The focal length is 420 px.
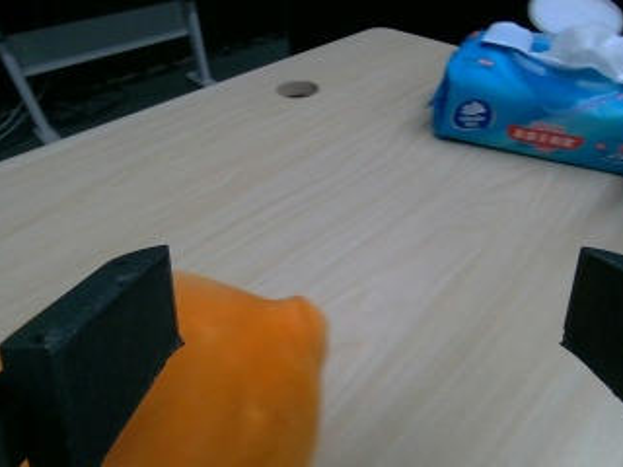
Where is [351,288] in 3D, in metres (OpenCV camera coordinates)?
(0.026, 0.035, 0.269)

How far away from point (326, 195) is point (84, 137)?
259 mm

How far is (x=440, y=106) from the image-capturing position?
377mm

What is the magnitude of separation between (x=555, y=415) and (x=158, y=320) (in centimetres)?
20.5

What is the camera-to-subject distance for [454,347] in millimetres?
234

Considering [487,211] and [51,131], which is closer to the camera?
[487,211]

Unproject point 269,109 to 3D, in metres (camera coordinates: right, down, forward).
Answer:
(-0.044, -0.132, 0.454)

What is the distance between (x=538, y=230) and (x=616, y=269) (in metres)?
0.246

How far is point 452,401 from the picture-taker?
21.1cm

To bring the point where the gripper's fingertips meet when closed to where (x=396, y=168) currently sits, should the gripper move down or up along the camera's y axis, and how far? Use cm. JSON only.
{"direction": "up", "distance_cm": 6.4}

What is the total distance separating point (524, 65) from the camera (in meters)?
0.347

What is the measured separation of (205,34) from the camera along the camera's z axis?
212.2 centimetres

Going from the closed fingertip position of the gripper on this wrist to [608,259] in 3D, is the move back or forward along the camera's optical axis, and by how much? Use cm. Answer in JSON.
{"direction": "back", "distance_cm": 3.3}

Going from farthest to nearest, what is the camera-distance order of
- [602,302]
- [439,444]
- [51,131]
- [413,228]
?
[51,131] > [413,228] > [439,444] > [602,302]

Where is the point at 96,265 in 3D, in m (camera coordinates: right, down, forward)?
(-0.147, 0.022, 0.297)

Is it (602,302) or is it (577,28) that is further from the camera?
(577,28)

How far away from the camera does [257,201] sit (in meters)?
0.339

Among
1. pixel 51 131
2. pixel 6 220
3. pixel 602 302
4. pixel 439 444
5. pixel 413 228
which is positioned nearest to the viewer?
pixel 602 302

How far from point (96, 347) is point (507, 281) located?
0.839ft

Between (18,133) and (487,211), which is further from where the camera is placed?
(18,133)

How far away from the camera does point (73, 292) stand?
0.234ft

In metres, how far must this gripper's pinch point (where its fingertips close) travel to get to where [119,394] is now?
0.065

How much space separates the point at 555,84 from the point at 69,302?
37.9cm

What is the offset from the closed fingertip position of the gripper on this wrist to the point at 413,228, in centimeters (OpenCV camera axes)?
(6.0, -1.1, 19.4)

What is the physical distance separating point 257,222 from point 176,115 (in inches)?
8.05

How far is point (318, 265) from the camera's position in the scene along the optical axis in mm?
285

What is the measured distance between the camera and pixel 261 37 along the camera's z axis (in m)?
2.459
